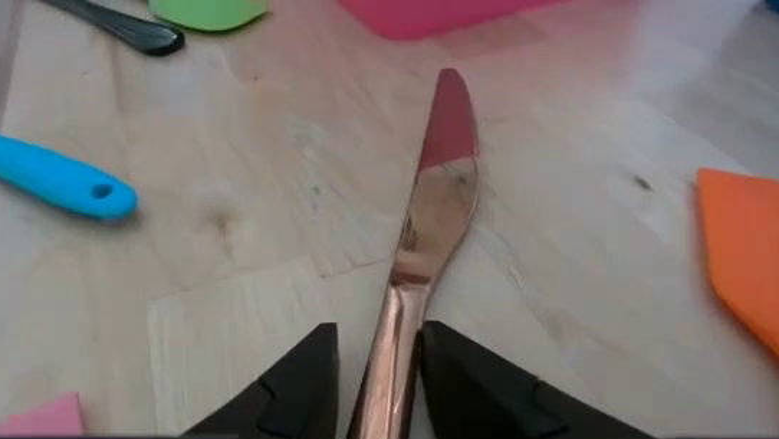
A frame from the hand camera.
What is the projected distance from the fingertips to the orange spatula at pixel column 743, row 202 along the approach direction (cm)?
~3.3 centimetres.
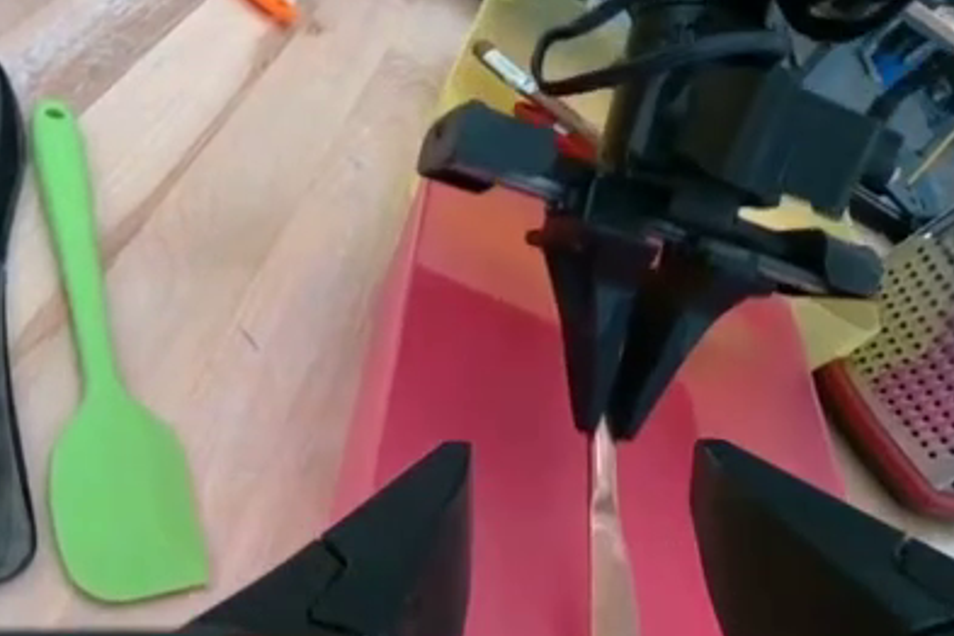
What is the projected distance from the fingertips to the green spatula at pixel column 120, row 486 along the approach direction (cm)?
~11.3 centimetres.
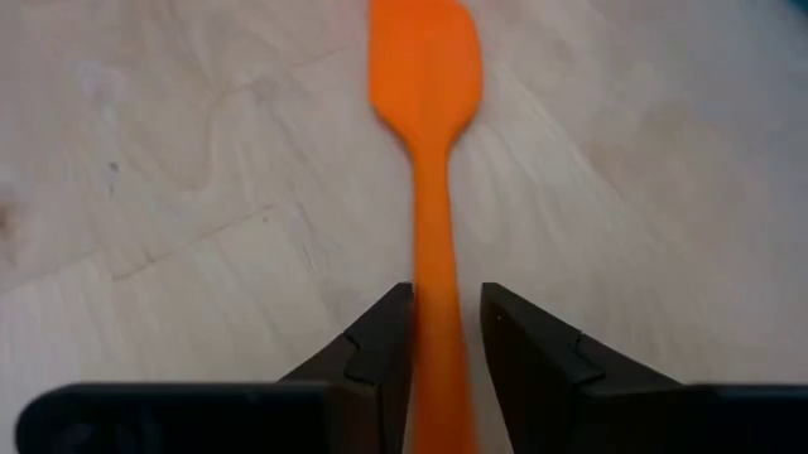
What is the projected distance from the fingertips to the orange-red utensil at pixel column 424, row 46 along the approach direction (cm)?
~6.2 centimetres.
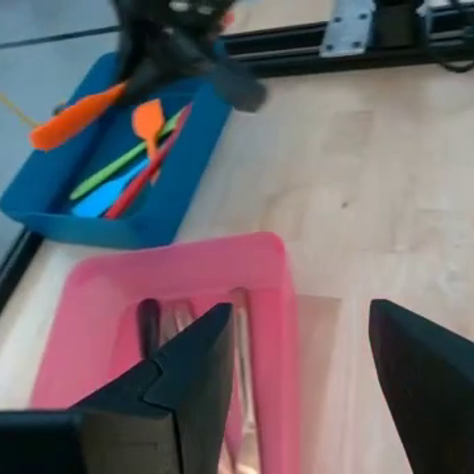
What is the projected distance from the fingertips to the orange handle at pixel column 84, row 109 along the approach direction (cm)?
~25.3 centimetres.
